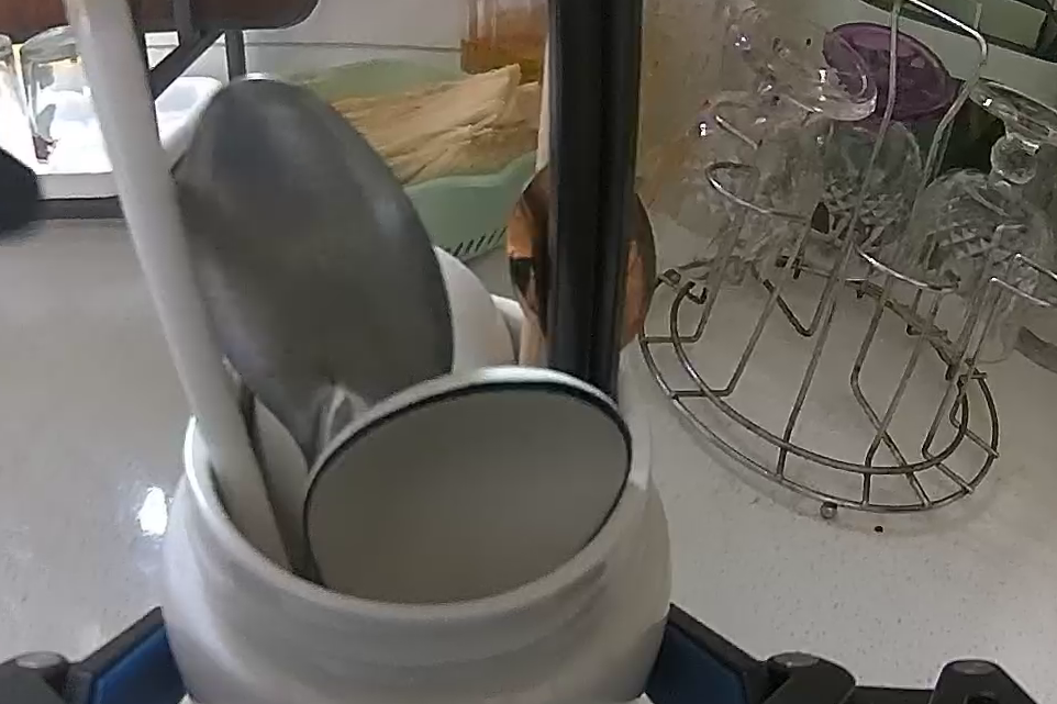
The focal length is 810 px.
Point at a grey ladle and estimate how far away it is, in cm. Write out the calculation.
Location: (309, 243)
Edges: (203, 111), (395, 391)
Apparent span = √((395 - 203)² + (391 - 111)²) = 340 px
Physical span ≈ 3.8 cm
Depth = focal length · physical span / apparent span = 810 · 3.8 / 340 = 9.1 cm
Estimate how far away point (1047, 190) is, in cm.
24.4
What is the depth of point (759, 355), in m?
0.32
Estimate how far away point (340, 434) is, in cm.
8.9
